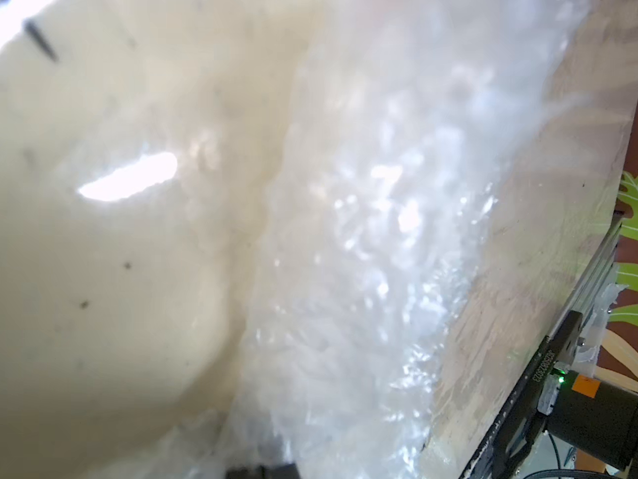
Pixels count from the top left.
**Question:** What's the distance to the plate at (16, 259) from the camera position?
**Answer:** 1.9 inches

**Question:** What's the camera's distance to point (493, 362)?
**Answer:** 10.2 inches

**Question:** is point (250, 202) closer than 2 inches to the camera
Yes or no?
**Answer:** No

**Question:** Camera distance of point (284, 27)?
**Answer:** 2.8 inches

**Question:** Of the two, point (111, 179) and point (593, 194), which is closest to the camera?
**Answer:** Point (111, 179)

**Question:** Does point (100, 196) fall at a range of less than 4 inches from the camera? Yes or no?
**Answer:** Yes

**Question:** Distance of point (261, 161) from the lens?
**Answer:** 2.9 inches

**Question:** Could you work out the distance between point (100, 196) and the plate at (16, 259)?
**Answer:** 0.7 inches

